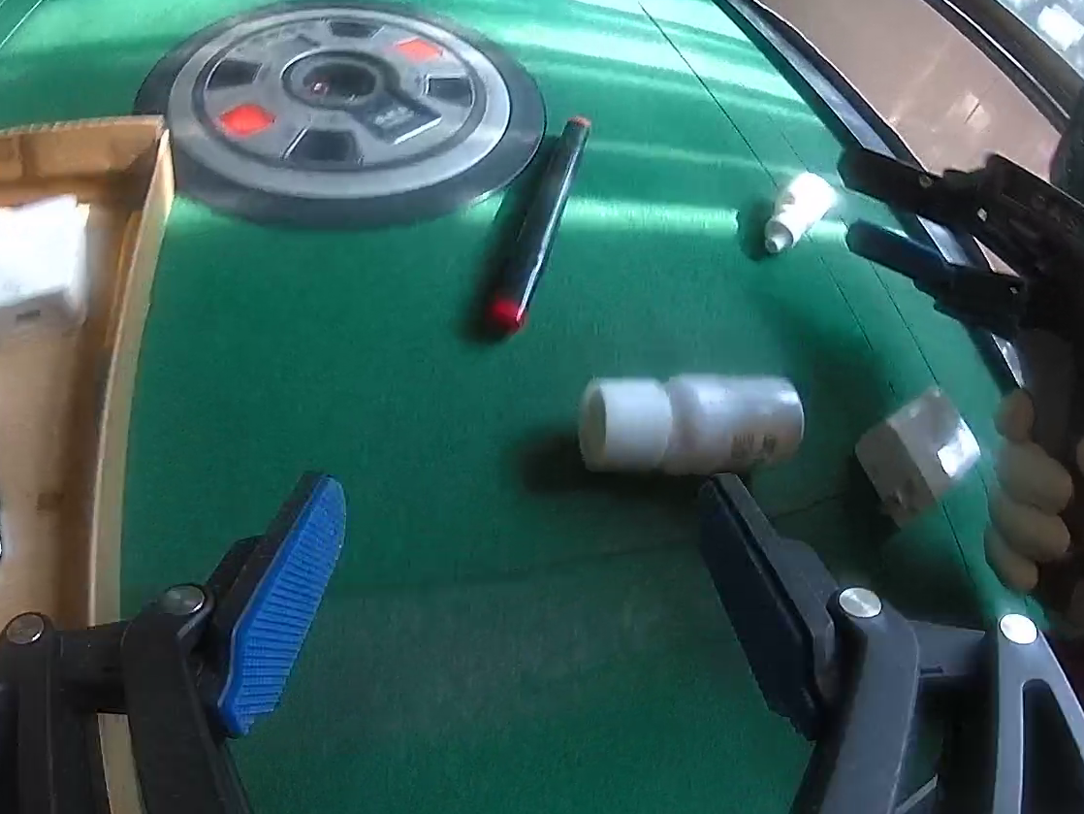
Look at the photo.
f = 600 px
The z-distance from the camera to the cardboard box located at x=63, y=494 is 14.1 centimetres.
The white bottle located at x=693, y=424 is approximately 3.4 centimetres in width.
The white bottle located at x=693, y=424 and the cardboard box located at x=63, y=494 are 20.7 centimetres apart.
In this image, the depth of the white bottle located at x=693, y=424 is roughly 18.8 centimetres.
